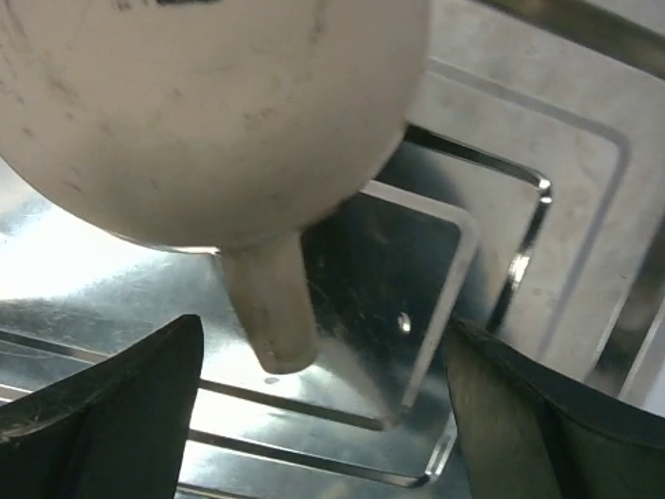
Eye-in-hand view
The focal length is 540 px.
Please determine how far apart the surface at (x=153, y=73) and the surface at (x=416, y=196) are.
Approx. 11.5 cm
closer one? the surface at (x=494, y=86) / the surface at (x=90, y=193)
The surface at (x=90, y=193)
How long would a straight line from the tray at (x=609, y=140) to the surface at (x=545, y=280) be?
Approx. 5.4 cm
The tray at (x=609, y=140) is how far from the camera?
Approx. 18.8 cm
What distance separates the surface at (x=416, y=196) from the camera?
Approx. 18.5 cm
